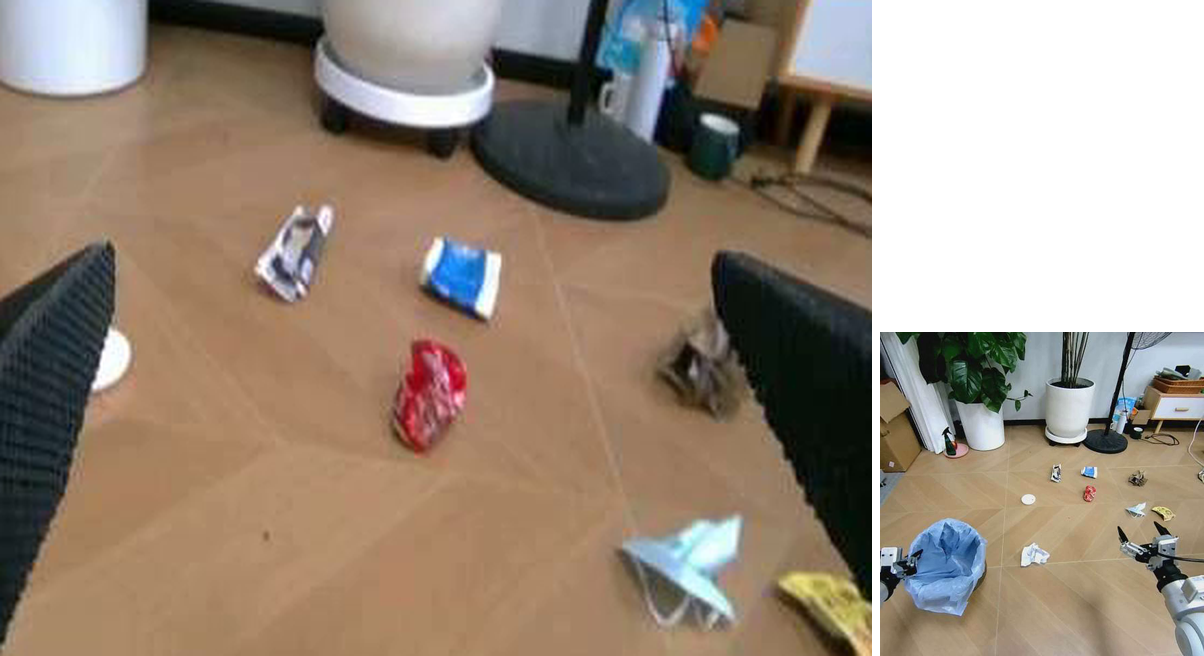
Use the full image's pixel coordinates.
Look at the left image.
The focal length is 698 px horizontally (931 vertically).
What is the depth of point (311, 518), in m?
0.74
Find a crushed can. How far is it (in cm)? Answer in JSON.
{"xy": [430, 394], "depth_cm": 83.6}
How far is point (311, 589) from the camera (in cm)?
68.1
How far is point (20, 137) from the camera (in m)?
1.30
